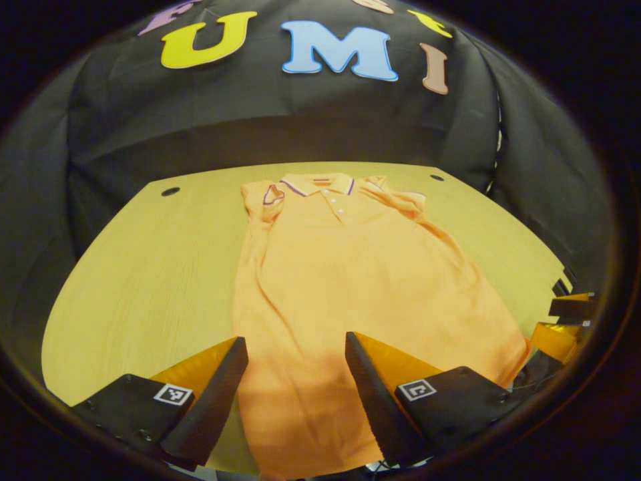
### Does the orange short-sleeved polo shirt at (347, 280) lie beyond 610 mm of the camera?
No

### Depth reading at point (148, 262)?
250 mm.

### Quick one: depth of point (304, 370)?
Roughly 161 mm.

### Estimate the camera's range to point (147, 296).
It's roughly 201 mm from the lens.

